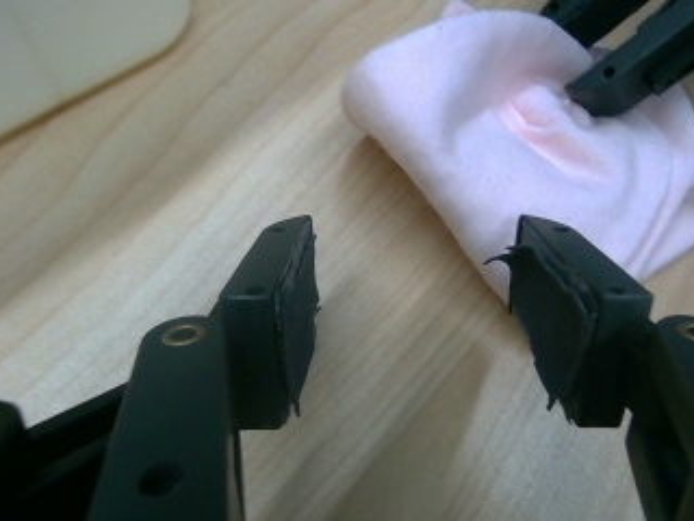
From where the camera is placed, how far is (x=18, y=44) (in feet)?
0.371

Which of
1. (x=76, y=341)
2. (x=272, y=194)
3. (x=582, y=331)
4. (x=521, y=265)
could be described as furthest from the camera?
(x=272, y=194)

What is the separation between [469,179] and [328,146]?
50 millimetres

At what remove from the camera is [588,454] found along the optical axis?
0.335 ft

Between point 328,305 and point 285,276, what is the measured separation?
40mm

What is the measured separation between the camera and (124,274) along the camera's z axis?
11.5 centimetres

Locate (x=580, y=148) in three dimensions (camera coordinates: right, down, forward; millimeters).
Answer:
(56, -27, 108)

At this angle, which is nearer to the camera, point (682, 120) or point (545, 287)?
point (545, 287)

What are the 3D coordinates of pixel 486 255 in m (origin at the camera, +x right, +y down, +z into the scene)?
(0.031, -0.001, 0.101)

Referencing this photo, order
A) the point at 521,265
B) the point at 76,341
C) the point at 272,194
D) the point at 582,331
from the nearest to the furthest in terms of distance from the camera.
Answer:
1. the point at 582,331
2. the point at 521,265
3. the point at 76,341
4. the point at 272,194

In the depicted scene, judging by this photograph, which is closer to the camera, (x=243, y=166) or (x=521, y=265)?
(x=521, y=265)

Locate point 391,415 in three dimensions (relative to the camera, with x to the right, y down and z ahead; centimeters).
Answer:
(1.0, 3.4, 10.4)

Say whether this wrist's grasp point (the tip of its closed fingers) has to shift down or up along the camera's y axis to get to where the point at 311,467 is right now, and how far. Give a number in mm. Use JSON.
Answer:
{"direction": "down", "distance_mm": 41}

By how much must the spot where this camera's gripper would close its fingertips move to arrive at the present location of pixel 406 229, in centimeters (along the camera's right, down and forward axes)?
(-0.2, -1.1, 1.7)

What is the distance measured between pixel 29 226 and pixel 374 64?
91 mm

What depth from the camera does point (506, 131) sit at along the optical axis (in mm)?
112

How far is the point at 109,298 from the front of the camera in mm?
112

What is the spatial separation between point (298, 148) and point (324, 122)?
0.043 ft

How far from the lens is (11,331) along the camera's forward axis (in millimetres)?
107

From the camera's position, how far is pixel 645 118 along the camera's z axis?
0.123m

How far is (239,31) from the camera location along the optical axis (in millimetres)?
159

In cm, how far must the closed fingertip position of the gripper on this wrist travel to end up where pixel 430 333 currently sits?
1.6

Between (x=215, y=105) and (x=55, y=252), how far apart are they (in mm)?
60

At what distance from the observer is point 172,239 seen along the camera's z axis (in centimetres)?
12.0

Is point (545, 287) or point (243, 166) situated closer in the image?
point (545, 287)

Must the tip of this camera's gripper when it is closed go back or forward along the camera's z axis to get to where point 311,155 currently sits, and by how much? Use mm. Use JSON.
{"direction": "forward", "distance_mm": 26}

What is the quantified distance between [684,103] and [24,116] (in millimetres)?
174
